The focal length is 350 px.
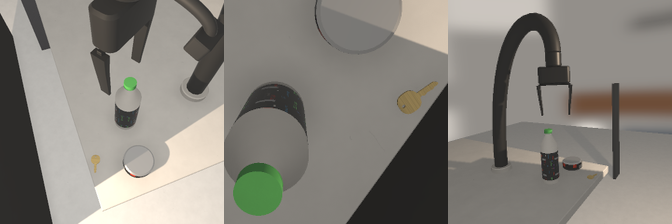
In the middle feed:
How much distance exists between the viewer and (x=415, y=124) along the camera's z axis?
42.5cm

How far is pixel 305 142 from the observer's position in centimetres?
26.5

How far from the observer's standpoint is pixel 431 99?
0.419 metres

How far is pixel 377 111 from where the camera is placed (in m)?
0.415
